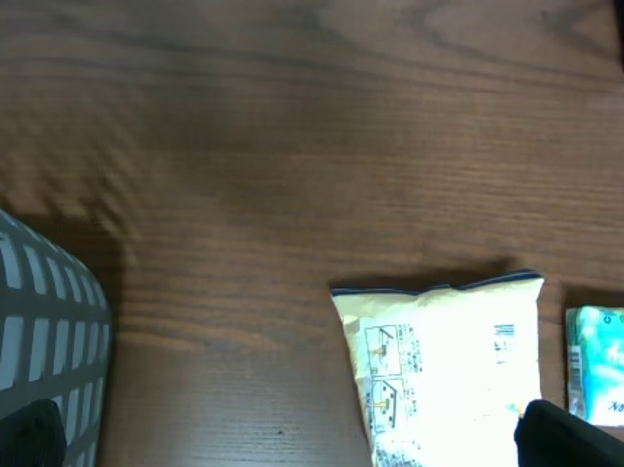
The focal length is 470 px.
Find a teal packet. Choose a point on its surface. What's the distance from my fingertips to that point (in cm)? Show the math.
Where the fingertips would meet: pixel (281, 428), depth: about 9.5 cm
Teal packet: pixel (617, 379), depth: about 29.1 cm
Forward = object depth - fingertip depth = 29.1 - 9.5 = 19.6 cm
Right of the fingertips: about 20.8 cm
Down from the fingertips: about 3.9 cm
Straight-line distance = sqrt(forward^2 + right^2 + down^2) = sqrt(19.6^2 + 20.8^2 + 3.9^2) = 28.8 cm
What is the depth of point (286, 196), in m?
0.338
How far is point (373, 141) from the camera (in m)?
0.344
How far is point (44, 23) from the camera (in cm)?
35.7
